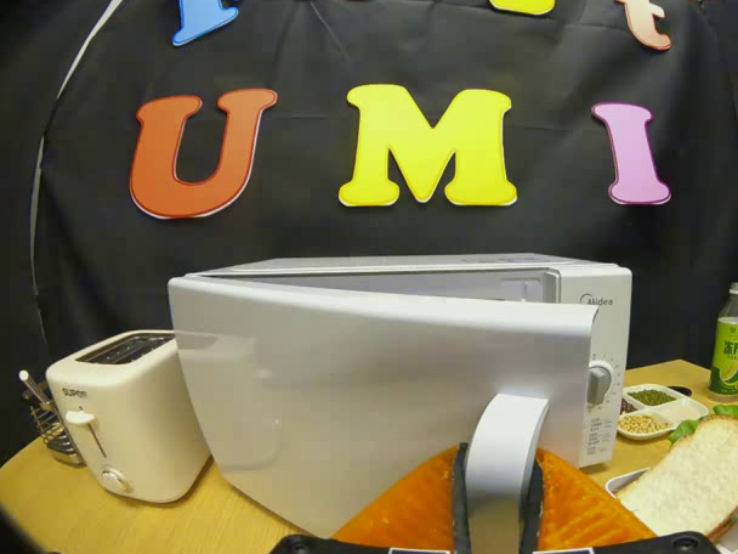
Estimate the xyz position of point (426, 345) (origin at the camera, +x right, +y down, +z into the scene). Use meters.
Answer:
(0.021, 0.029, 0.142)

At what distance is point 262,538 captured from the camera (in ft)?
0.910

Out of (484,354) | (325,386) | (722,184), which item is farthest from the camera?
(722,184)

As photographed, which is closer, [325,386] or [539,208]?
[325,386]

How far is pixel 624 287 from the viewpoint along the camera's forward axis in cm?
28.8

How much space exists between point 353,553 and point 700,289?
101.8 centimetres

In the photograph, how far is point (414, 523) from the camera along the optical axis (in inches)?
3.35

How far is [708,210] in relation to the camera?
68.2 centimetres

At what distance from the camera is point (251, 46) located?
713mm

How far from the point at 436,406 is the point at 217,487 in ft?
1.214

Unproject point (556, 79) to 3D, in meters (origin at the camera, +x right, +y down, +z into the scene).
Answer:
(0.388, -0.526, 0.710)

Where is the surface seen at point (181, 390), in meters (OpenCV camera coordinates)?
(-0.218, 0.133, 0.380)

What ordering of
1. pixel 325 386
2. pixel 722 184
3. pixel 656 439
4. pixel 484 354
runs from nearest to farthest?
pixel 484 354
pixel 325 386
pixel 656 439
pixel 722 184

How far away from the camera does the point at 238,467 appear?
27.9 cm

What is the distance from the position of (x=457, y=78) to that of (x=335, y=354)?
775mm

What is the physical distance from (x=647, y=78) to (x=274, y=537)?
1.236 meters

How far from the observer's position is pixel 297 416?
0.628 feet

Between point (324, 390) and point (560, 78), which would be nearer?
point (324, 390)

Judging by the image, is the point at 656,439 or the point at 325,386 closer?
the point at 325,386

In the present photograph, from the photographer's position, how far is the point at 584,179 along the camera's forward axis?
0.702 metres

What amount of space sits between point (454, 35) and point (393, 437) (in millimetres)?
901

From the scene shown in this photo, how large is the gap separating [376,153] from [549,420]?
691mm

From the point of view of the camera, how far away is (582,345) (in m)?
0.113
